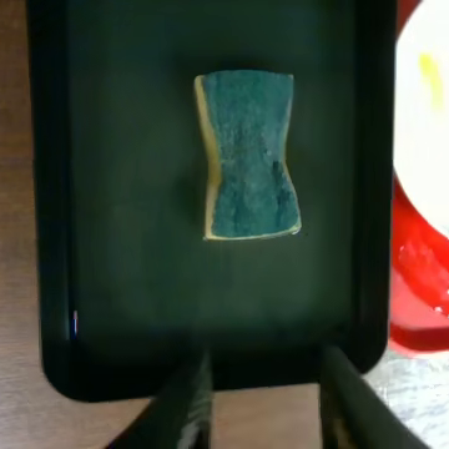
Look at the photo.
### How wide do my fingers need to spread to hold the sponge located at <245, 97> in inches?
around 1.7 in

### Tell me the actual length of the sponge located at <245, 97>. I need it in inches.
around 3.6 in

